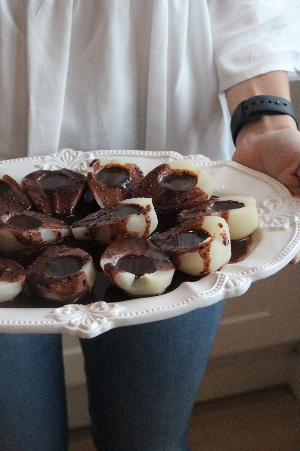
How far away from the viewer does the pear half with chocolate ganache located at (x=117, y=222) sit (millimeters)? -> Roughly 580 mm.
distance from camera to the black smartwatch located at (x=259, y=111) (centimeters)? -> Roughly 70.7 cm.
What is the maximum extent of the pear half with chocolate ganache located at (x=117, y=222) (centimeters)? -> Roughly 7.3 cm.
